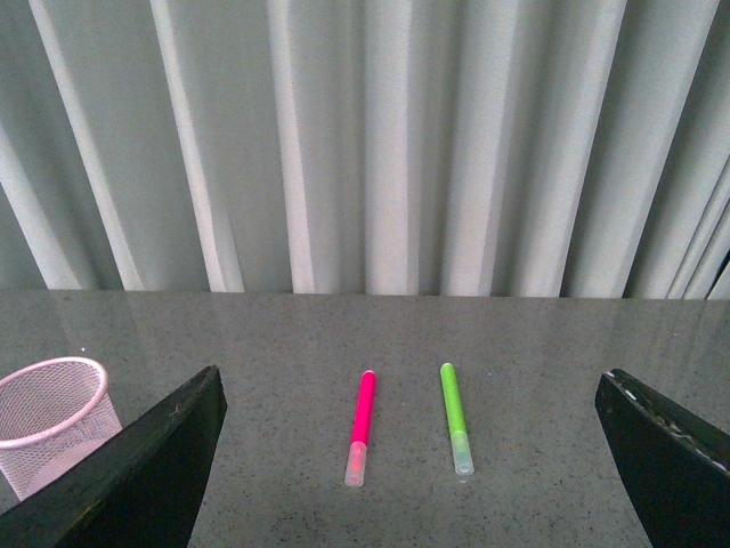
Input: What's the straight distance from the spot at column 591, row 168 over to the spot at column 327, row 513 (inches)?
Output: Close to 20.2 inches.
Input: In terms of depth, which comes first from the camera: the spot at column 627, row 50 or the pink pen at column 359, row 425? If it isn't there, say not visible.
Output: It's the pink pen at column 359, row 425.
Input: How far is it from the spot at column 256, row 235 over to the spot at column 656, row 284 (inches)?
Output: Around 22.6 inches, point to point.
